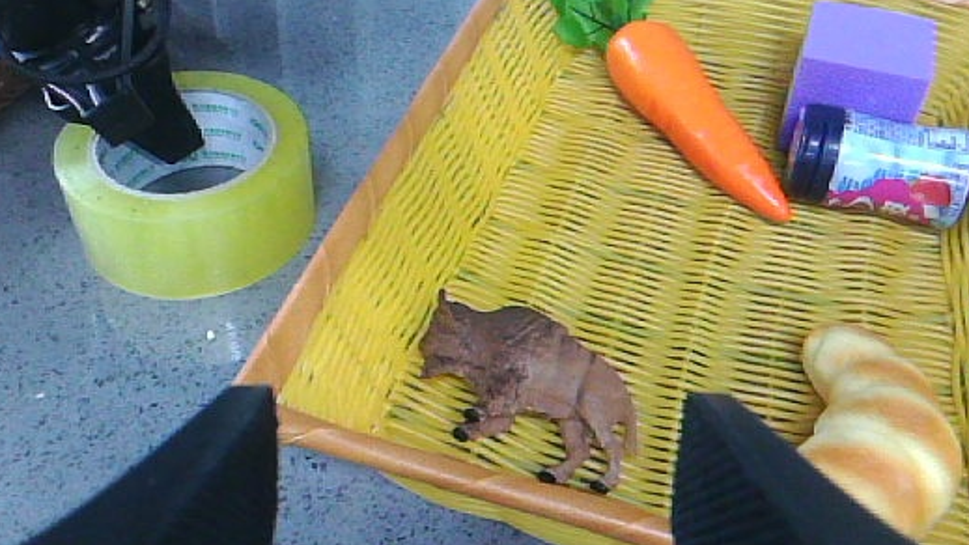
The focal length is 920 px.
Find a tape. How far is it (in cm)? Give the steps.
Location: (196, 226)
Endpoints: (77, 232), (306, 142)
Size in pixels = √((306 - 77)² + (232 - 142)²) = 246 px
Actual size ≈ 10.6 cm
Depth = focal length × actual size / size in pixels = 920 × 10.6 / 246 = 39.6 cm
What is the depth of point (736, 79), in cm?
54.0
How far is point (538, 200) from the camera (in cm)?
45.6
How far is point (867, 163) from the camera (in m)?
0.43
